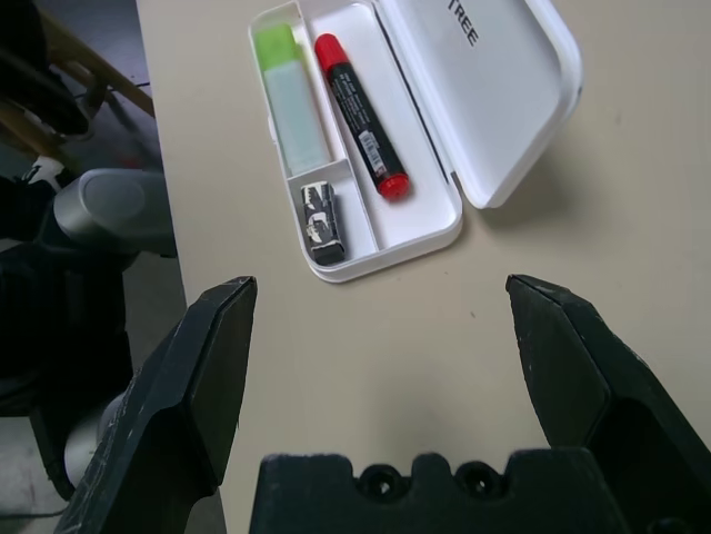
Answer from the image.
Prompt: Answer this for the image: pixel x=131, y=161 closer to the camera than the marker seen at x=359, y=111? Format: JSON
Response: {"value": false}

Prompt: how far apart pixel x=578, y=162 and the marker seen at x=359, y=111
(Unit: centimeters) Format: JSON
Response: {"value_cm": 12.2}

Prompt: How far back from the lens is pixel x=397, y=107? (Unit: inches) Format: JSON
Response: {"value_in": 10.3}

